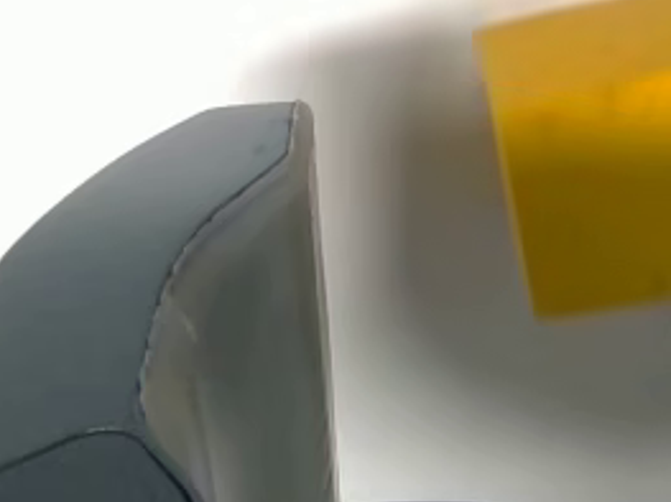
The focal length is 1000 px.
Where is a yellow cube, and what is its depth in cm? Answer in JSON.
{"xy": [628, 103], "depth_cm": 15.1}
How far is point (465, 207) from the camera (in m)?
0.205
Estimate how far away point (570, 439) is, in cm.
23.2
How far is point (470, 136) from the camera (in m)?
0.197
